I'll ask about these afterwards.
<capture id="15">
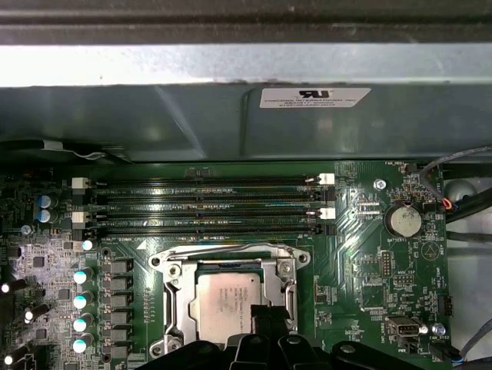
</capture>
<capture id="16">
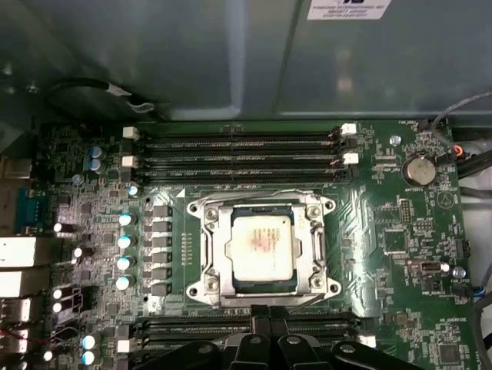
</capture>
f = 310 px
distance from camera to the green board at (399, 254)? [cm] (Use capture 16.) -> 20.9 cm
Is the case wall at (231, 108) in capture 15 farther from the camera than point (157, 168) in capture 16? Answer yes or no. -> no
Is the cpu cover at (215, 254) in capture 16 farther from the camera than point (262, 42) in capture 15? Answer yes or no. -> yes
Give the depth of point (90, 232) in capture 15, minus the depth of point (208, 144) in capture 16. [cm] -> -3.6 cm
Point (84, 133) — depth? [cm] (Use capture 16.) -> 21.9 cm
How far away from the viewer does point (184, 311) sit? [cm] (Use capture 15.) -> 18.6 cm
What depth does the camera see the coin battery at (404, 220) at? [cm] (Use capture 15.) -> 19.3 cm
